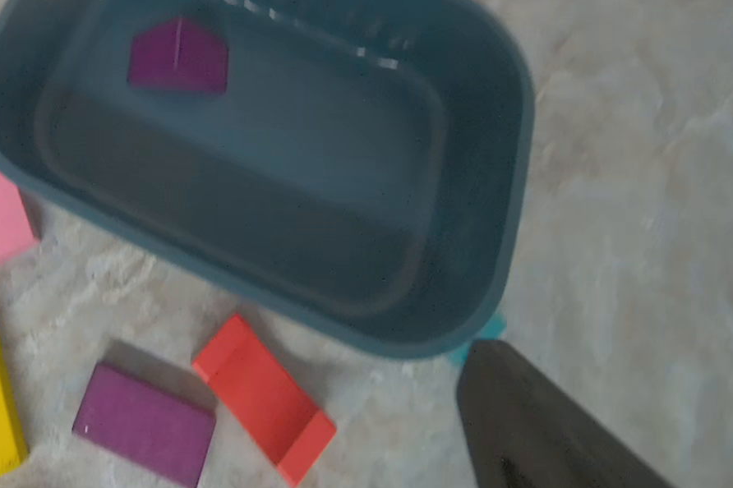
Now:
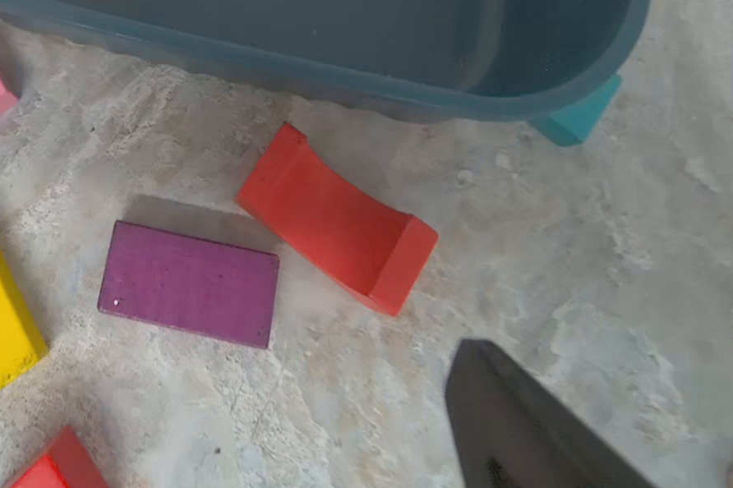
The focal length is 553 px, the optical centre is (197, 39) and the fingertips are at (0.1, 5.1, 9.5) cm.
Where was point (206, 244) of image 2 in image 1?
[162, 395]
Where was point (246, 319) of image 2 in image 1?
[182, 464]
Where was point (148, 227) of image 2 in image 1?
[120, 371]
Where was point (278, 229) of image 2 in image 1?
[219, 393]
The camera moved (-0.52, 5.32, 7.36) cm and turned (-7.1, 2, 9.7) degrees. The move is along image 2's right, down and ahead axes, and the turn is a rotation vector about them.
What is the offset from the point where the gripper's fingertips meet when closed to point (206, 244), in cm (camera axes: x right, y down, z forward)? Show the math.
Match in image 1: (162, 395)
Lens distortion: small, but non-square pixels can throw off triangulation
Estimated depth ≈ 19.6 cm
Right of the camera ≈ 0.3 cm
Down from the camera ≈ 6.8 cm
Offset = (right, down, depth) - fingertips = (0.3, 6.8, 19.6) - (0.1, 5.1, 9.5) = (0.2, 1.7, 10.1) cm
Would closing now pinch that exact spot? no
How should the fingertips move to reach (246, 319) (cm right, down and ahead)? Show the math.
Match in image 1: (182, 464)
Lens distortion: small, but non-square pixels can throw off triangulation
Estimated depth ≈ 18.9 cm
Right of the camera ≈ 1.7 cm
Down from the camera ≈ 8.9 cm
Offset = (right, down, depth) - fingertips = (1.7, 8.9, 18.9) - (0.1, 5.1, 9.5) = (1.6, 3.8, 9.4) cm
Would closing now pinch that exact spot? no
